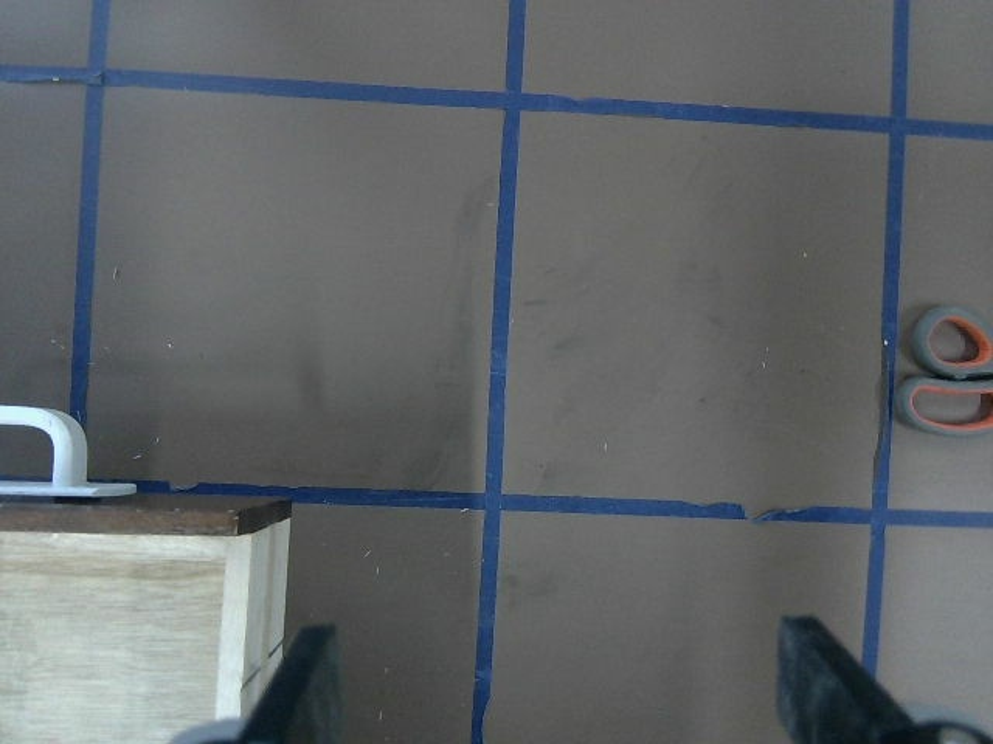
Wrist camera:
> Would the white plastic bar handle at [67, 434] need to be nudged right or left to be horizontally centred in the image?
Right.
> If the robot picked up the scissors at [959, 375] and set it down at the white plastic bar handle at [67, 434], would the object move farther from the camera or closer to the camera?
Closer.
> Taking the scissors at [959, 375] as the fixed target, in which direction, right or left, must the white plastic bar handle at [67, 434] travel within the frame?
Right.
